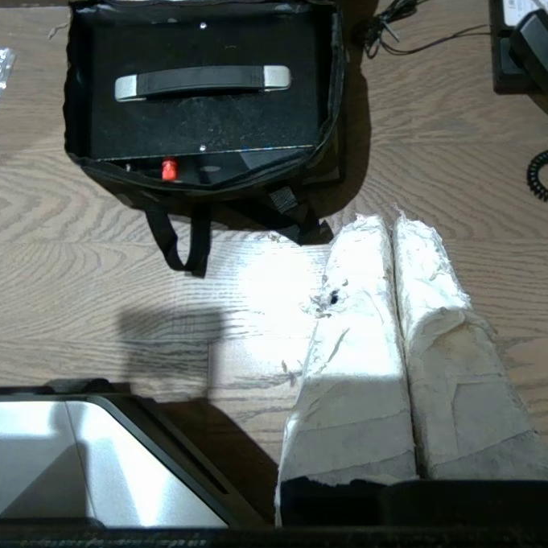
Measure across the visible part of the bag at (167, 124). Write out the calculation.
Real size ≈ 30.7 cm
Endpoints: (65, 124), (339, 124)
Apparent size = 339 - 65 = 274 px
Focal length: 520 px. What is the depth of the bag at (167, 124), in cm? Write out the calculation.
Distance from the camera = focal length · real size / apparent size = 520 · 30.7 / 274 = 58.3 cm
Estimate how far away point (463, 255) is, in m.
0.700
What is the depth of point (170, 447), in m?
0.451
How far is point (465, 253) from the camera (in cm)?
70.1
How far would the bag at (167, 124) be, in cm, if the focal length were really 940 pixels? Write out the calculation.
Distance from the camera = focal length · real size / apparent size = 940 · 30.7 / 274 = 105.3 cm
